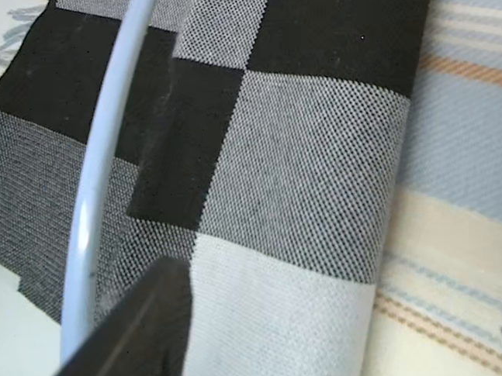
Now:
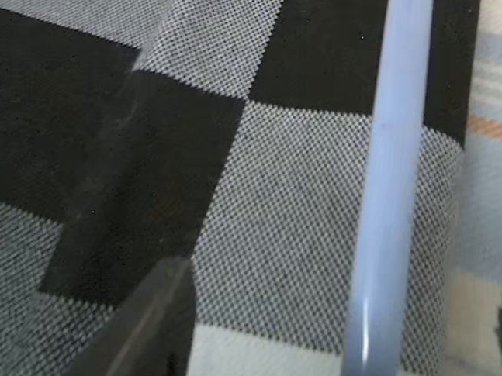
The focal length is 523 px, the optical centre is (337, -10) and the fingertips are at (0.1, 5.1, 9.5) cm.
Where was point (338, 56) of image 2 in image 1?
[306, 25]
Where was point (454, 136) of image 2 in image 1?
[388, 85]
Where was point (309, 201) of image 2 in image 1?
[277, 147]
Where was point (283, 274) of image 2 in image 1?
[258, 202]
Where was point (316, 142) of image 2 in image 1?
[285, 100]
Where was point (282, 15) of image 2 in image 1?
out of view
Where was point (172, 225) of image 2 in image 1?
[198, 167]
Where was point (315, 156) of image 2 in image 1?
[283, 112]
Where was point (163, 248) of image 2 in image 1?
[193, 184]
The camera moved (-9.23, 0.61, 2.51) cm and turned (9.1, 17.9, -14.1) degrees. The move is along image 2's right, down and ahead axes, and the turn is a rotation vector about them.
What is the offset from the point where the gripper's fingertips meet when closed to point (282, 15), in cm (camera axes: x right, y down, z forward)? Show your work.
Match in image 1: out of view, so can't triangulate
Depth by eye: about 24.9 cm
Right of the camera = (x - centre x) * depth / focal length = (282 - 337) * 24.9 / 523 = -2.6 cm
Down from the camera = (y - centre y) * depth / focal length = (15 - (-10)) * 24.9 / 523 = 1.2 cm
From the fingertips = (right, down, depth) - fingertips = (-2.6, 1.2, 24.9) - (0.1, 5.1, 9.5) = (-2.7, -3.9, 15.4) cm
Between the fingers? no
